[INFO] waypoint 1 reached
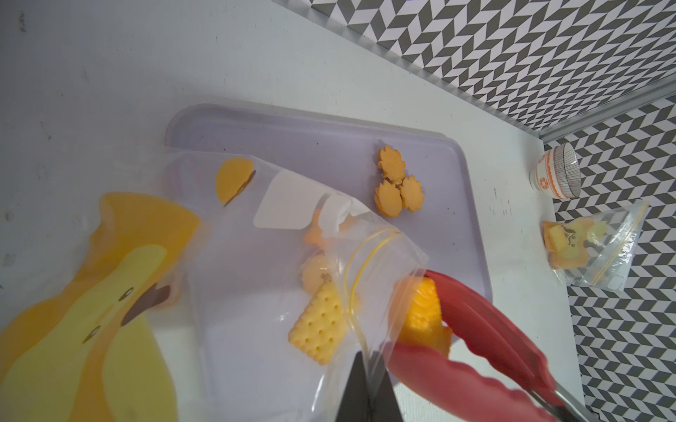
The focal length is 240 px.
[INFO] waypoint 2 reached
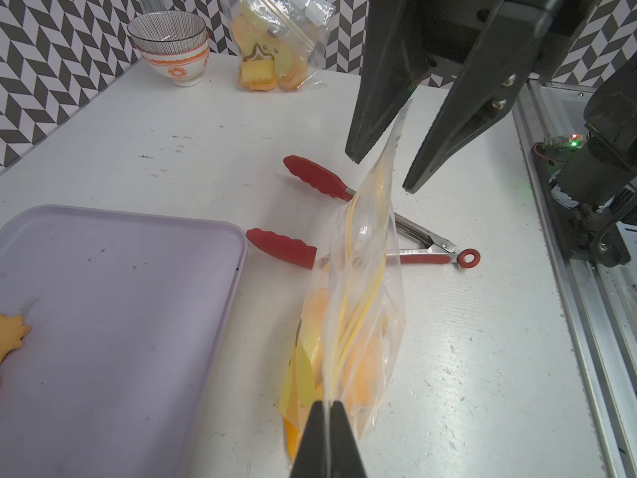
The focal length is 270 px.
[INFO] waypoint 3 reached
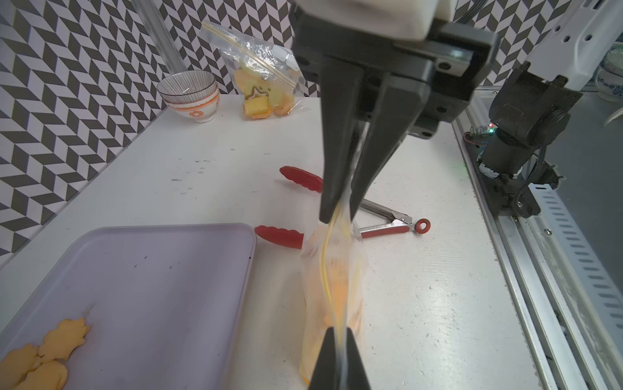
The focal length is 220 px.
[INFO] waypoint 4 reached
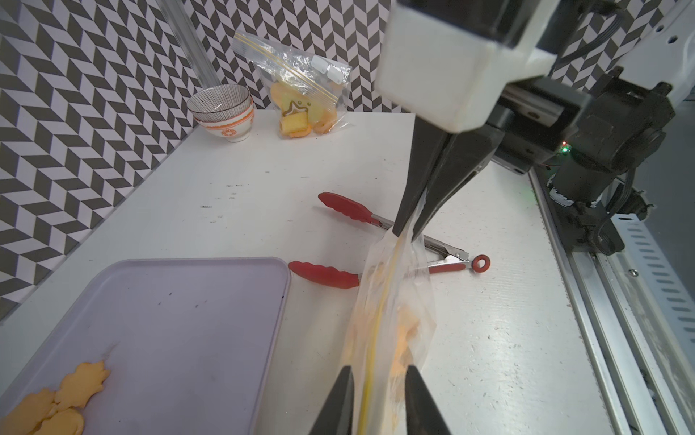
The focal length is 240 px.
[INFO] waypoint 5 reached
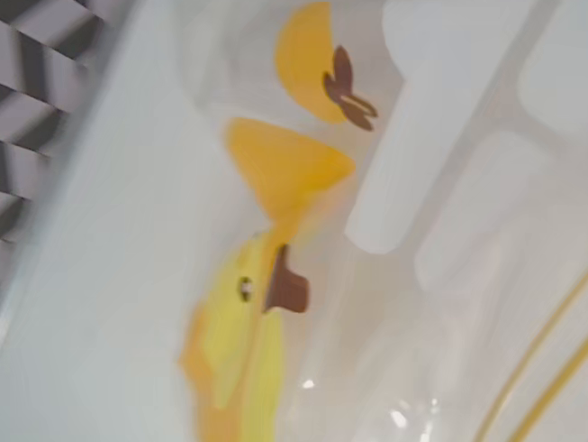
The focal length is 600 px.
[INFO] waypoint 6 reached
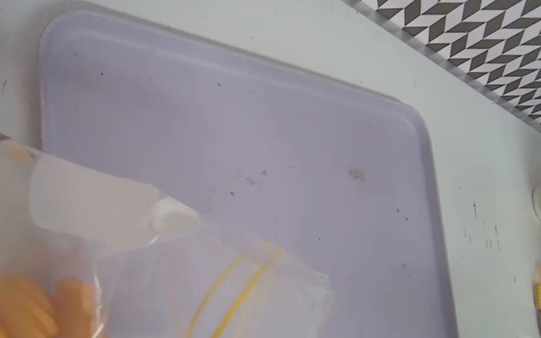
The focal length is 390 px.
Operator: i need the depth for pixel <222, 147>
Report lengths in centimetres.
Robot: 29.6
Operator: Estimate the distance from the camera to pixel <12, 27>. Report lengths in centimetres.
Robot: 21.0
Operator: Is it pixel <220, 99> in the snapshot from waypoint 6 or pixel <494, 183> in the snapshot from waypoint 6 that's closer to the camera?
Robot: pixel <220, 99> in the snapshot from waypoint 6
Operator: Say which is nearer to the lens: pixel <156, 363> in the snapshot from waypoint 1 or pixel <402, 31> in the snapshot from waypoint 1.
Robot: pixel <156, 363> in the snapshot from waypoint 1
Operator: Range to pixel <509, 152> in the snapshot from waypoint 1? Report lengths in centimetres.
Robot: 54.8
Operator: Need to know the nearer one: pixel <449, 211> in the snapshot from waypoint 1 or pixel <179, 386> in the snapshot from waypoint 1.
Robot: pixel <179, 386> in the snapshot from waypoint 1
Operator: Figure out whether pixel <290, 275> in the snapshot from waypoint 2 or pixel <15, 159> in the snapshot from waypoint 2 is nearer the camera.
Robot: pixel <290, 275> in the snapshot from waypoint 2
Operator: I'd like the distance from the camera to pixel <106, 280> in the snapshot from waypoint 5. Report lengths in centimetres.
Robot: 30.7
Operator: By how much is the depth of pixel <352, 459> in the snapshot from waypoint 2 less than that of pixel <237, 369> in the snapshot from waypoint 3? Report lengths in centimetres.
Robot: 16.4
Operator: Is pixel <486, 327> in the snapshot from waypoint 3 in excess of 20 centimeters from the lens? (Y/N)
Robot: Y
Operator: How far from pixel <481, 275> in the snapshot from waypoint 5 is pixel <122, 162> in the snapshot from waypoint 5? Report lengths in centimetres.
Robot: 18.2
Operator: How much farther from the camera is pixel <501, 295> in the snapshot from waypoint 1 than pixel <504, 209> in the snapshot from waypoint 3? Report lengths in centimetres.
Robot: 10.7
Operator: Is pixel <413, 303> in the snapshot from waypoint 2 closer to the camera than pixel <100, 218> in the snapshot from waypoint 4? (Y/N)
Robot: Y
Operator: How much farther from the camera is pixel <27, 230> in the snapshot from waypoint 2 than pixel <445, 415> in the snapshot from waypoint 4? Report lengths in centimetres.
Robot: 7.1
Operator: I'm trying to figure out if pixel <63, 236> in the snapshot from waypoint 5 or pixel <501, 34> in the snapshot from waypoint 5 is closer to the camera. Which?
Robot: pixel <501, 34> in the snapshot from waypoint 5
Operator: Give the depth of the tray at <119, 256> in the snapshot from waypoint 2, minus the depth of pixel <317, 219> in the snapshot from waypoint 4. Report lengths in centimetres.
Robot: -9.1
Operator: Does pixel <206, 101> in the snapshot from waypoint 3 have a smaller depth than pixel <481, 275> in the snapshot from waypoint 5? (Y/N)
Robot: N
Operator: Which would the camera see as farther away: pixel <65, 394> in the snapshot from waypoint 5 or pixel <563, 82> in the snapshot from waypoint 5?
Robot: pixel <65, 394> in the snapshot from waypoint 5
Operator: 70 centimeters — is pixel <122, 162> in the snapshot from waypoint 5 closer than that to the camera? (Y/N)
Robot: Y
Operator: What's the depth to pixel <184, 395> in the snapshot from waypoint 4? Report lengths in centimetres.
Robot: 24.6
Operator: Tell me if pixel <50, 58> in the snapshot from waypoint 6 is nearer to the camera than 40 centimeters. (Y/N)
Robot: Y
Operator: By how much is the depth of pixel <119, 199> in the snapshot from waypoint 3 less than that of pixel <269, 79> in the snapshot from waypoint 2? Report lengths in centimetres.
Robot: 8.5
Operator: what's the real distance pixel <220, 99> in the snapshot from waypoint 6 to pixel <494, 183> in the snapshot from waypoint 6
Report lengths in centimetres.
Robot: 45.9
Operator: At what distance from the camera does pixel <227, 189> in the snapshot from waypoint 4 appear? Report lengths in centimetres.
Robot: 43.1
